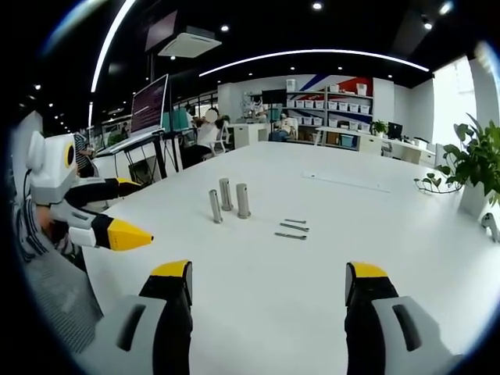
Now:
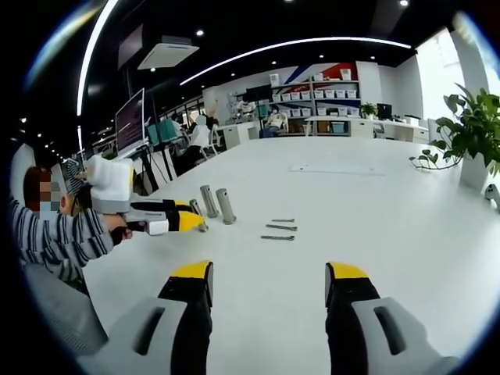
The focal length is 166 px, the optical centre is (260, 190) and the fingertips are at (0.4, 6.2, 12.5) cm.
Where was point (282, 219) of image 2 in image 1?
[295, 220]
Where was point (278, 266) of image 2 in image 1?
[291, 261]
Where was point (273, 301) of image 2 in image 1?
[285, 294]
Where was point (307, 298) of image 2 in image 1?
[319, 296]
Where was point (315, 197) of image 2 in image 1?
[325, 203]
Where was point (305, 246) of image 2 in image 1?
[316, 246]
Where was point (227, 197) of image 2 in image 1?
[246, 192]
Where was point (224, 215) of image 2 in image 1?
[240, 209]
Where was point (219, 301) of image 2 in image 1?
[231, 291]
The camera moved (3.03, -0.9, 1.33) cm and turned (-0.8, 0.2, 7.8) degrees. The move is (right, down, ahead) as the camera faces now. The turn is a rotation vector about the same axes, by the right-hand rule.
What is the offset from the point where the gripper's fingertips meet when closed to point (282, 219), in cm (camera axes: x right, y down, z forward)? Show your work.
Match in image 1: (295, 220)
Lens distortion: small
Without the rotation = (295, 220) rotated by (0.8, -0.2, -7.8) degrees = (298, 213)
Parallax in x = 298 - 282 = 16 px
Pixels from centre = 298 - 260 = 38 px
Depth = (focal length * move right - pixels from centre * move ahead) / parallax = (166 * 3.03 - 38 * 1.33) / 16 = (502.98 - 50.54) / 16 = 452.44 / 16 = 28.3 cm
Right of the camera ~ 3.9 cm
Down from the camera ~ 4.9 cm
From the fingertips = (right, down, depth) - fingertips = (3.9, 4.9, 28.3) - (0.4, 6.2, 12.5) = (3.5, -1.3, 15.8) cm
Would the fingertips close on that exact spot? no
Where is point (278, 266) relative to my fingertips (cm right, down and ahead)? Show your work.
Match in image 1: (291, 261)
Lens distortion: too large to triangulate
Depth ~ 19.6 cm
Right of the camera ~ 2.4 cm
Down from the camera ~ 9.6 cm
From the fingertips = (right, down, depth) - fingertips = (2.4, 9.6, 19.6) - (0.4, 6.2, 12.5) = (2.0, 3.4, 7.1) cm
Would the fingertips close on that exact spot? no
